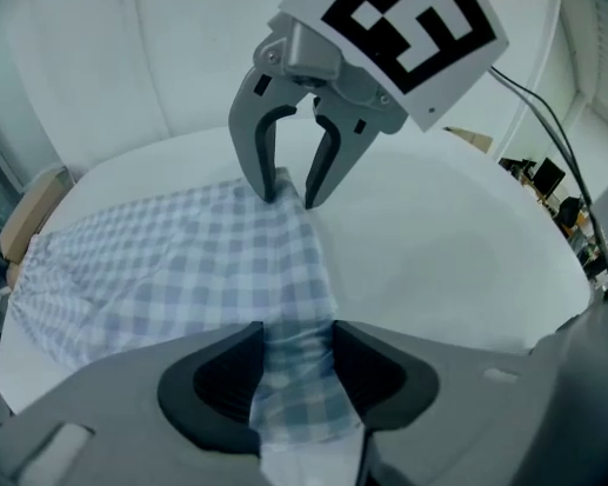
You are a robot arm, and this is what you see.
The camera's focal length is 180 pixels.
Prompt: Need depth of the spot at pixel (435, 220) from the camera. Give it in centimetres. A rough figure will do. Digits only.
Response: 18

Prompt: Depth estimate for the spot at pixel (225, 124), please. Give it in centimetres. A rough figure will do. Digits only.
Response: 40

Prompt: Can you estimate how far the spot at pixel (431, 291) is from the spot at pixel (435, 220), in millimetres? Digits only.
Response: 93

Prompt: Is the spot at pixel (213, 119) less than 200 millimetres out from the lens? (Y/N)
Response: N

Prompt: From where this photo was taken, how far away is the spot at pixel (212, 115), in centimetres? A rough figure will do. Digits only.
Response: 37

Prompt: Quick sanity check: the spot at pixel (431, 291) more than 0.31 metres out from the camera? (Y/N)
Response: N

